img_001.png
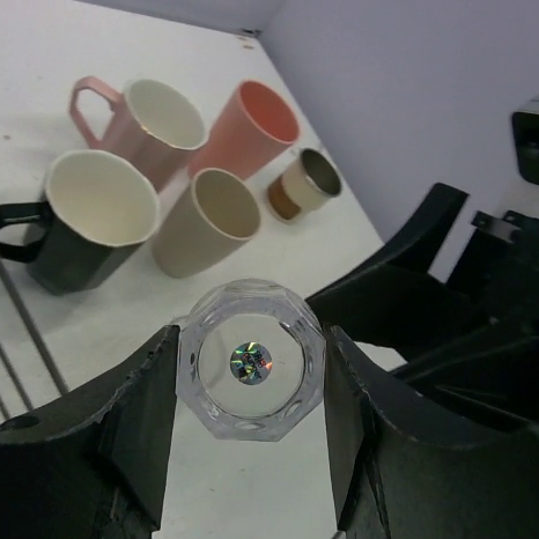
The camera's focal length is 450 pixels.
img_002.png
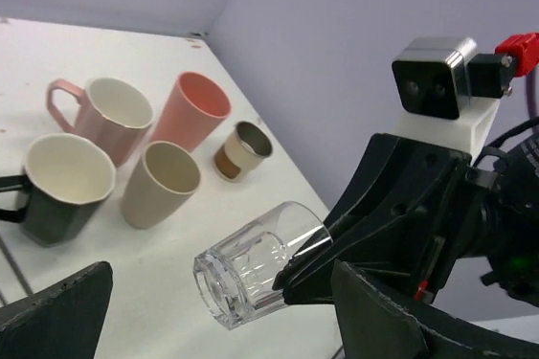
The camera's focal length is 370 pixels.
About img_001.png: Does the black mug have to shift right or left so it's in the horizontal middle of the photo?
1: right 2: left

1: right

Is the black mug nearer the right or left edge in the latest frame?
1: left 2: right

1: left

